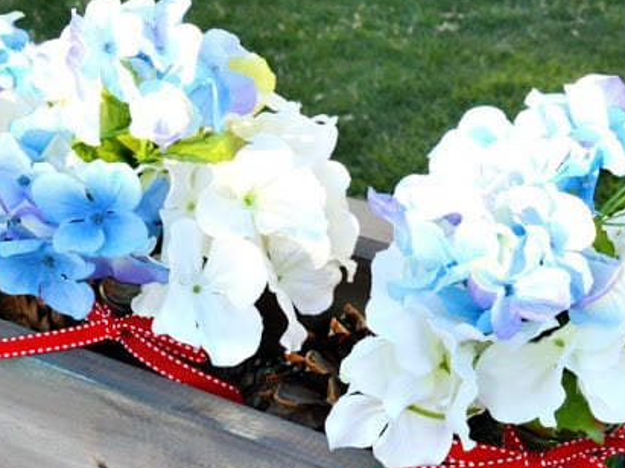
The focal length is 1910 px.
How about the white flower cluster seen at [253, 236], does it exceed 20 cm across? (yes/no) no
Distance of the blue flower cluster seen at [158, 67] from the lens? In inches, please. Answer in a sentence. The blue flower cluster seen at [158, 67] sits 37.4 in from the camera.
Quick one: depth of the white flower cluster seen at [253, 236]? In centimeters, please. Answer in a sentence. From where the picture was taken, the white flower cluster seen at [253, 236] is about 93.2 cm away.
